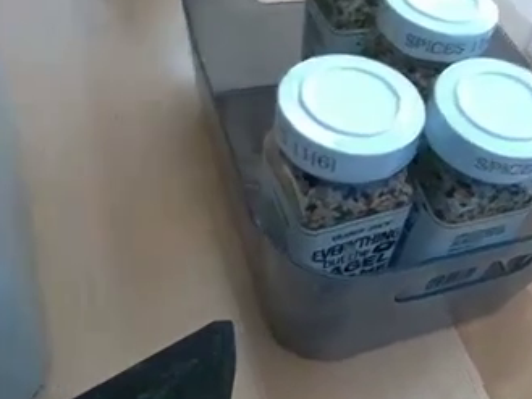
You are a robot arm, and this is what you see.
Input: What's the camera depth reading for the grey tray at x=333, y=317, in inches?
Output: 7.6 in or so.
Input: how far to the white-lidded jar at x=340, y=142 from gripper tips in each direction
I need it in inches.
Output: About 0.4 in to the left, 1.4 in up and 2.3 in forward.
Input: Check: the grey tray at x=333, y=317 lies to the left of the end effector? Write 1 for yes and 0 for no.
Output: 1
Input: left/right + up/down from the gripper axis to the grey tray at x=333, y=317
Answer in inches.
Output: The alignment correction needed for the grey tray at x=333, y=317 in the gripper's frame is 0.5 in to the left and 1.2 in down.
